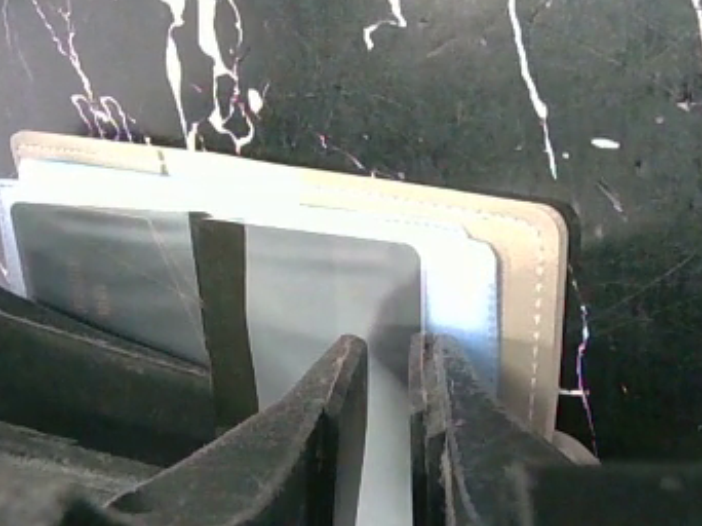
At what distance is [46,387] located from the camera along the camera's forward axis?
0.190 metres

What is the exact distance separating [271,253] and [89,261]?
64 millimetres

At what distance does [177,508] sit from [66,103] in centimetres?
17.2

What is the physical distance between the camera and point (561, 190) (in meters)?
0.130

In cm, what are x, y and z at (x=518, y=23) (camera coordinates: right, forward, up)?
(2.7, 12.7, 3.8)

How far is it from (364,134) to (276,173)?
0.025 meters

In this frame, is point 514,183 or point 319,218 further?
point 319,218

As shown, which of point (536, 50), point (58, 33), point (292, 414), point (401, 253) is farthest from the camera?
point (58, 33)

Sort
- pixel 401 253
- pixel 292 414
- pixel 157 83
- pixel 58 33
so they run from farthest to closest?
pixel 58 33 > pixel 157 83 > pixel 401 253 > pixel 292 414

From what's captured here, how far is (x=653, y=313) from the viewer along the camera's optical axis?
0.125m

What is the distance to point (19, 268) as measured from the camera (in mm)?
234

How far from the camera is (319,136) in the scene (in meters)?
0.163

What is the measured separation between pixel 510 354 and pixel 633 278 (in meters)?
0.028

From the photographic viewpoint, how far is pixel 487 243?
141 millimetres

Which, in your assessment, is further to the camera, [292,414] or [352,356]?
[352,356]

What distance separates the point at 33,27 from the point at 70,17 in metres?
0.019

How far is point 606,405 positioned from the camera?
135mm

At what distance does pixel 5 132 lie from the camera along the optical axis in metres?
0.248

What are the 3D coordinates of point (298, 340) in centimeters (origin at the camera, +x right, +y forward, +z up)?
(-1.1, 17.4, -1.6)

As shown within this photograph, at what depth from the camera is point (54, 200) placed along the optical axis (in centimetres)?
22.2

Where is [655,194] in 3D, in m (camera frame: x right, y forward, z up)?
(0.047, 0.120, 0.011)

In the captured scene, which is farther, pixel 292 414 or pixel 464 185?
pixel 464 185
